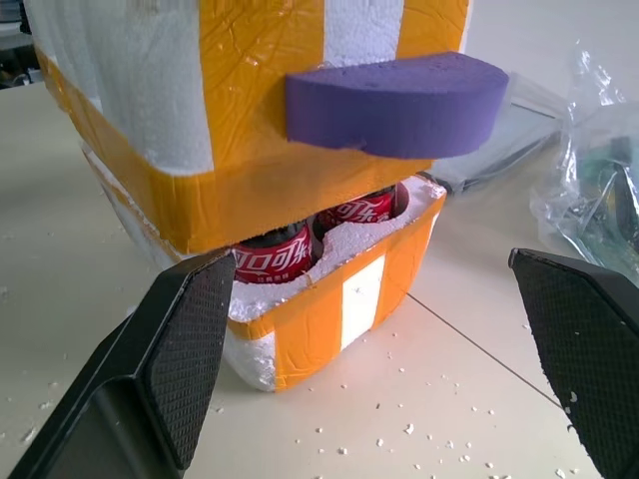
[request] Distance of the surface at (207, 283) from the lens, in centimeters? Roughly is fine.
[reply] 8cm.
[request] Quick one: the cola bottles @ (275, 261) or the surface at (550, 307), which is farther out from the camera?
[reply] The cola bottles @ (275, 261).
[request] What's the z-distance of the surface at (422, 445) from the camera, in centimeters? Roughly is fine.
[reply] 24cm.
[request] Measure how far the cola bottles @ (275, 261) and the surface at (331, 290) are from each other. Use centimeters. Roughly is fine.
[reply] 4cm.
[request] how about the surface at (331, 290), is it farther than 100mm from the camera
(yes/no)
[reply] Yes.
